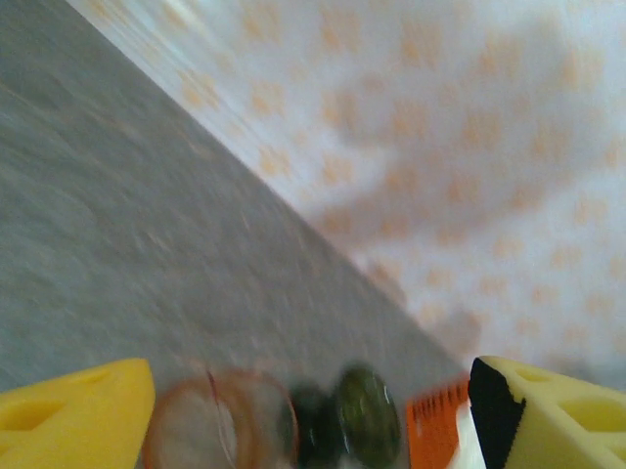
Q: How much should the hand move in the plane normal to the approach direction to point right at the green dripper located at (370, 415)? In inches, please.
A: 2.5 right; 11.2 down
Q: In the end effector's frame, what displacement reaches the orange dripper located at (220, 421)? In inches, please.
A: 3.3 left; 9.3 down; 6.8 forward
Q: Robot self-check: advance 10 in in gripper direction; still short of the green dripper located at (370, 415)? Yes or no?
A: No.
